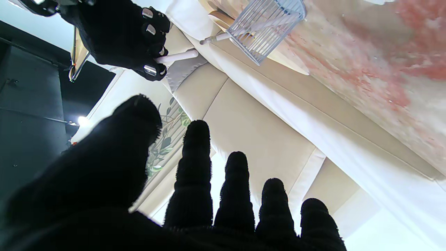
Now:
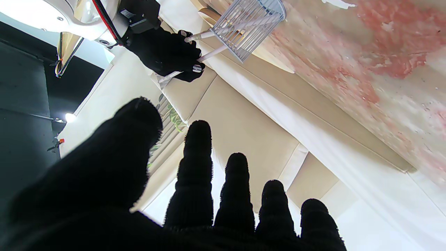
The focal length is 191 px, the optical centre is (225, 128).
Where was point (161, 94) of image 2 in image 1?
[171, 97]
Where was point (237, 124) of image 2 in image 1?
[250, 128]
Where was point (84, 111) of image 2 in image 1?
[97, 114]
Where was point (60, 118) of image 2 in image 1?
[73, 121]
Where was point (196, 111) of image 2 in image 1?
[207, 114]
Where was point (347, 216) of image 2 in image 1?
[369, 226]
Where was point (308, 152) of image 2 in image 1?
[326, 158]
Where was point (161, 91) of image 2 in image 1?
[172, 94]
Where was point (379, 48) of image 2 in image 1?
[418, 47]
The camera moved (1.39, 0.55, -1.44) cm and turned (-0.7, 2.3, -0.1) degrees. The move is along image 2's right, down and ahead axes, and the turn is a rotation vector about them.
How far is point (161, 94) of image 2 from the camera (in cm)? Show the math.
Same point in image 1: (171, 97)
Lens distortion: small
With the camera's turn undone = (171, 97) rotated by (0.7, -2.3, 0.1) degrees = (163, 94)
Disparity in x = 163 − 161 = 2 px, too small to triangulate
Estimated depth ≈ 84.8 cm
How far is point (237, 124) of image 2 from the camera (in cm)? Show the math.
Same point in image 1: (250, 128)
Lens distortion: small
With the camera's turn undone = (250, 128) rotated by (0.7, -2.3, 0.1) degrees = (242, 126)
Disparity in x = 242 − 237 = 5 px, too small to triangulate
Estimated depth ≈ 62.5 cm
